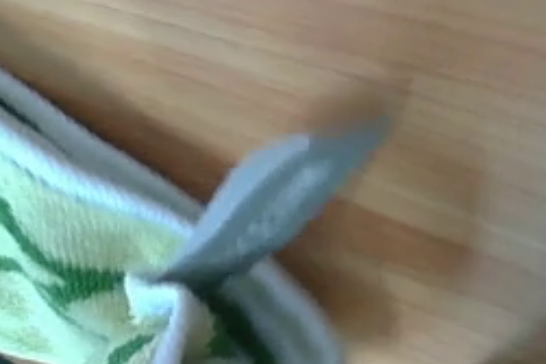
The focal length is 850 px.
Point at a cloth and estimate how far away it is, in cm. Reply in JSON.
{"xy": [31, 236], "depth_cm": 16.5}
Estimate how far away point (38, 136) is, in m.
0.147
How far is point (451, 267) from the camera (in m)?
0.117
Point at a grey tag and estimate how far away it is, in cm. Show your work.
Position in the image: (277, 190)
Edges: (237, 165), (300, 228)
Apparent span = sqrt((300 - 237)**2 + (228 - 165)**2) = 89 px
Physical span ~ 1.3 cm
Depth = focal length * physical span / apparent span = 850 * 1.3 / 89 = 12.4 cm
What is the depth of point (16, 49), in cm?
14.4
